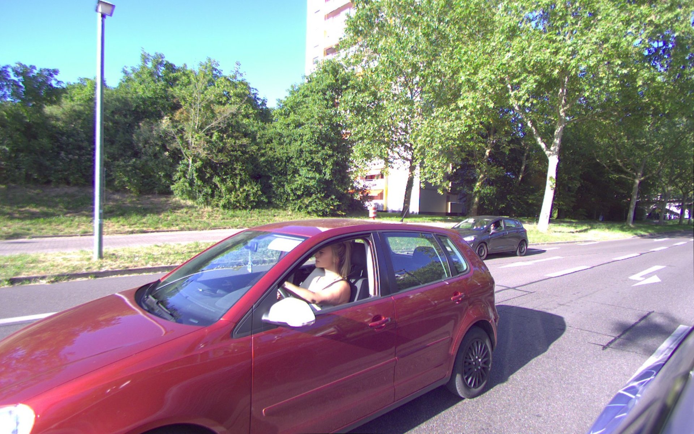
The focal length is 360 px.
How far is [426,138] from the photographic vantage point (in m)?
22.2

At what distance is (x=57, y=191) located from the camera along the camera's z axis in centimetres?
1698

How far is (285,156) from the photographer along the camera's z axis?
22172mm

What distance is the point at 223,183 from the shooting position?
66.2 ft

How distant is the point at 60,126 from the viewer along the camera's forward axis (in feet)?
60.5

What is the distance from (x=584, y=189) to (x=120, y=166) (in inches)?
2073

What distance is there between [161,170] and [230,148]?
13.1 ft

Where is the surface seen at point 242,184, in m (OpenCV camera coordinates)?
(-5.79, -1.60, 20.85)

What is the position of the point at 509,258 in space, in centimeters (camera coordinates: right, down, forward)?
(562, 149, 1210)

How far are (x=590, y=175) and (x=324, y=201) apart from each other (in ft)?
151

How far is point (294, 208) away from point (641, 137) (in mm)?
28906

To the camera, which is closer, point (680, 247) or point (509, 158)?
point (680, 247)

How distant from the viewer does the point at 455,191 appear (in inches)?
1687

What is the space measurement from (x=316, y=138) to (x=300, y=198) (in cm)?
391

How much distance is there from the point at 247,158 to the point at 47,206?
9.65 metres

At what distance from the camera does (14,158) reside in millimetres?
16934

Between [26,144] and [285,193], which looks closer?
[26,144]

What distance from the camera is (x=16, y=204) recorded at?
15314mm

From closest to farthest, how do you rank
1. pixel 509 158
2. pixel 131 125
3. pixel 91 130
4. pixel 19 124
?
1. pixel 19 124
2. pixel 91 130
3. pixel 131 125
4. pixel 509 158

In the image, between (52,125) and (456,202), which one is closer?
(52,125)

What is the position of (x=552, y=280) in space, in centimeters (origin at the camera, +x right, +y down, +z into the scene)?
(491, 152, 841)

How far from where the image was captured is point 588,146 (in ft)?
132

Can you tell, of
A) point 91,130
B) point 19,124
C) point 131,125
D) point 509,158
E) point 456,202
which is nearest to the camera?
point 19,124
